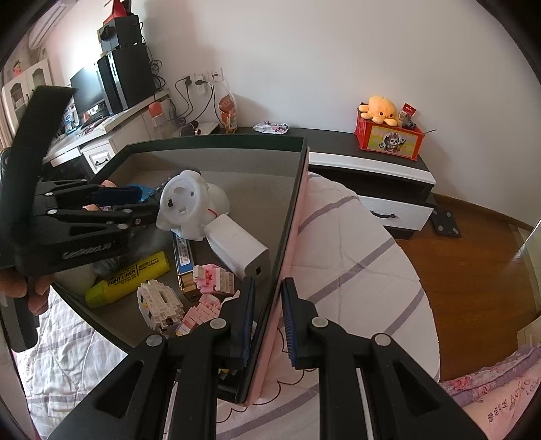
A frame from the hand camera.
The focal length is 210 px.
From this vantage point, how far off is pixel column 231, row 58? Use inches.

31.3 inches.

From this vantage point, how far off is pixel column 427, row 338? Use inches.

4.5 inches.

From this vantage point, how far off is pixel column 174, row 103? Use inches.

40.2 inches.

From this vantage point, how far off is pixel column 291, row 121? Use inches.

41.0 inches.

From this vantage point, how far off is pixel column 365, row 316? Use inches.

5.4 inches.

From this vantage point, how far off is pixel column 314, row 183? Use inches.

9.4 inches.

